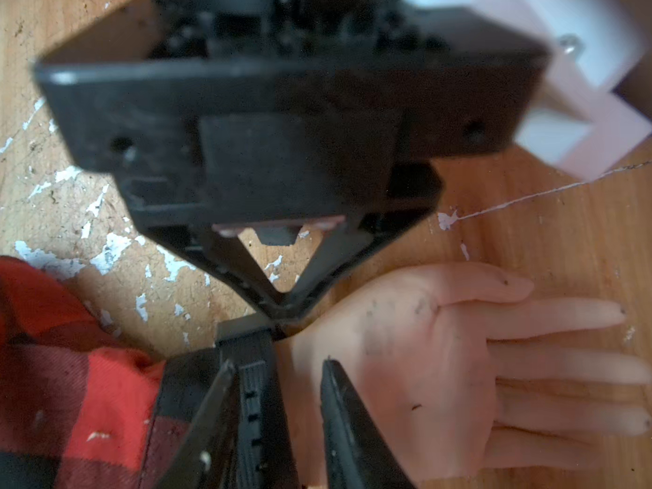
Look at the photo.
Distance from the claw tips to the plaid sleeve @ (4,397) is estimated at 0.111 metres.
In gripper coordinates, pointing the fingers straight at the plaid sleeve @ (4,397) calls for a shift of 0.106 metres left and 0.028 metres down.
